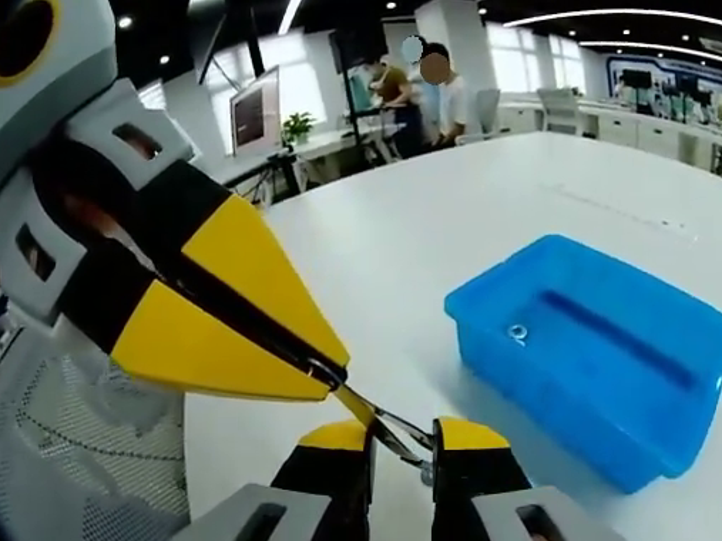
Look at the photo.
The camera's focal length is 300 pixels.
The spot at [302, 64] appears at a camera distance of 3.34 metres.
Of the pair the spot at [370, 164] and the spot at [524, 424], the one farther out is the spot at [370, 164].
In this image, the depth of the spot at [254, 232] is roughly 0.06 metres.
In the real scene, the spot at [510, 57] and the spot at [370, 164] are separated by 3.63 metres, point to point.
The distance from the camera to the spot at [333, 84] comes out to 3.56 metres.
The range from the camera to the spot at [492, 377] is 0.17 metres.
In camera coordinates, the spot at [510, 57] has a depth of 3.49 metres.
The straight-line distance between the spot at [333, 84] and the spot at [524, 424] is 4.35 metres.
